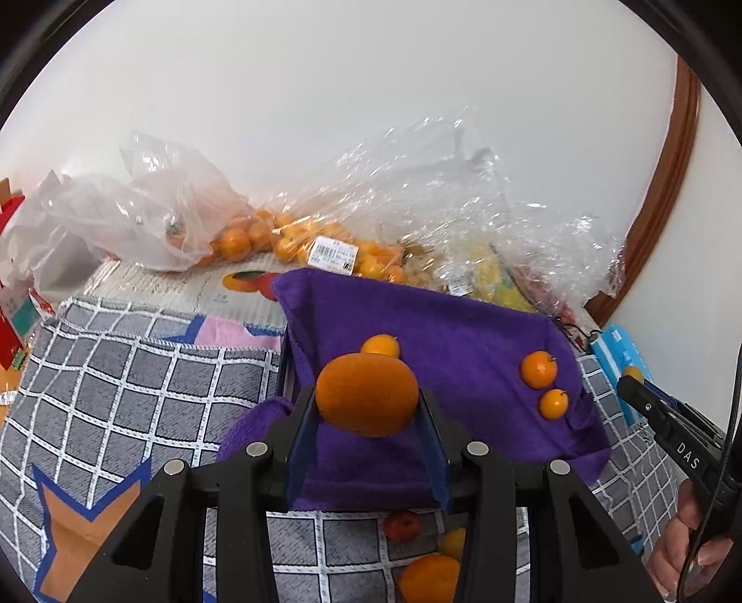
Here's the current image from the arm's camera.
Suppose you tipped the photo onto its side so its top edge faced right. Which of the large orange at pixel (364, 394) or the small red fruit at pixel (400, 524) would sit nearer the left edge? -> the small red fruit
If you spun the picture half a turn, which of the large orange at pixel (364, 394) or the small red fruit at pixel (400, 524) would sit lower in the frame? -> the large orange
